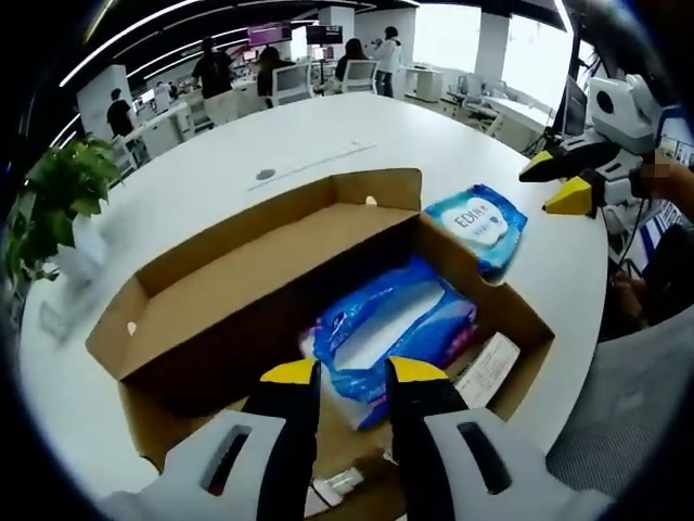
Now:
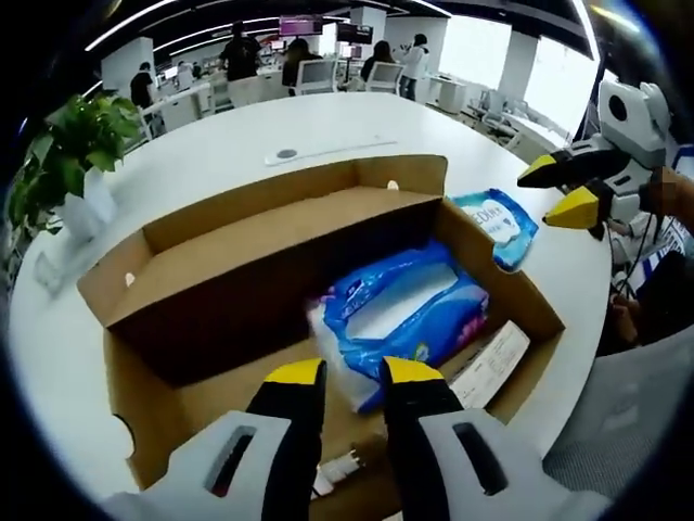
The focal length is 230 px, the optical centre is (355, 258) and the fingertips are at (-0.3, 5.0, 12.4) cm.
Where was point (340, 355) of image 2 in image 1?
[331, 384]
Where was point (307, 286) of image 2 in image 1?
[296, 318]
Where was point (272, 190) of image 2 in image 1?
[255, 218]
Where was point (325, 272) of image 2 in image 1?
[313, 302]
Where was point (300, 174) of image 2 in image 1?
[280, 198]
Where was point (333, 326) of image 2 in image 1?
[322, 358]
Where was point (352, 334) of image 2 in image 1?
[341, 365]
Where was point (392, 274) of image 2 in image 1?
[372, 303]
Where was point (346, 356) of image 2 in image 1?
[337, 385]
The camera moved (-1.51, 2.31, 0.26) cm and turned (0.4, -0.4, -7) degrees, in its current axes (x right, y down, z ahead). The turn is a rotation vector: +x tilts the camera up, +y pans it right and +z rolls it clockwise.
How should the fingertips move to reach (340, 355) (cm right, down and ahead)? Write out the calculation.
Match in image 1: (331, 384)
Lens distortion: too large to triangulate
Depth ≈ 13.7 cm
Right of the camera ≈ -0.9 cm
Down from the camera ≈ 6.1 cm
From the fingertips = (right, down, depth) - fingertips = (-0.9, 6.1, 13.7) - (-0.3, 5.0, 12.4) = (-0.6, 1.1, 1.3) cm
Would the fingertips close on that exact spot? maybe
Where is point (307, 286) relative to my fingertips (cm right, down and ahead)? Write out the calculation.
Match in image 1: (296, 318)
Lens distortion: too large to triangulate
Depth ≈ 16.4 cm
Right of the camera = (x - centre x) * depth / focal length = (307 - 355) * 16.4 / 230 = -3.4 cm
Down from the camera = (y - centre y) * depth / focal length = (286 - 258) * 16.4 / 230 = 2.0 cm
From the fingertips = (right, down, depth) - fingertips = (-3.4, 2.0, 16.4) - (-0.3, 5.0, 12.4) = (-3.1, -3.0, 4.0) cm
Would the fingertips close on that exact spot? no
